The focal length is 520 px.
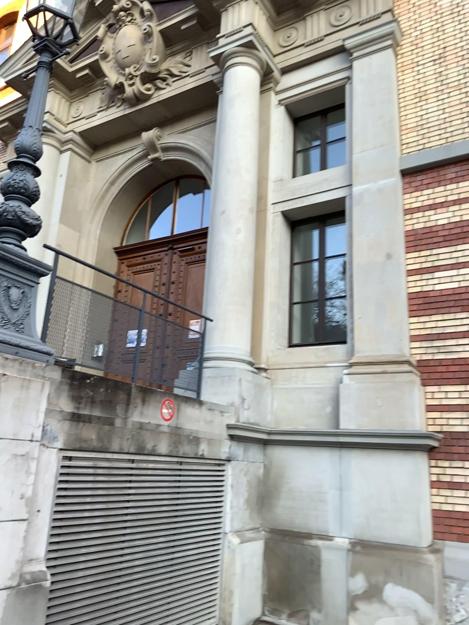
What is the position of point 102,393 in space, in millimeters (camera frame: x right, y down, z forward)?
(-988, 659, 3908)

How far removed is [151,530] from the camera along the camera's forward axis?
425cm

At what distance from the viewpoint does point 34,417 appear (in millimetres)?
3297

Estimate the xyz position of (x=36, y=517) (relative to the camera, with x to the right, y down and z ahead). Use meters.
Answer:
(-1.25, 1.34, 3.29)

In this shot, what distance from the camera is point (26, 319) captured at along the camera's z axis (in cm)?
363

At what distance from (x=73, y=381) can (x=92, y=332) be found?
96 cm

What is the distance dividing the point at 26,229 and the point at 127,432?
174cm

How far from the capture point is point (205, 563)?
483 cm

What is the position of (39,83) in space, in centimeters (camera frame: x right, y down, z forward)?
(-157, -180, 418)

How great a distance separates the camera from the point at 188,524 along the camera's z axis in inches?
184

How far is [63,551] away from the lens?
11.5 feet

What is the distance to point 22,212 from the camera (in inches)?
150

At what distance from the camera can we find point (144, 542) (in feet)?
13.7

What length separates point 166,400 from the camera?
14.9 feet
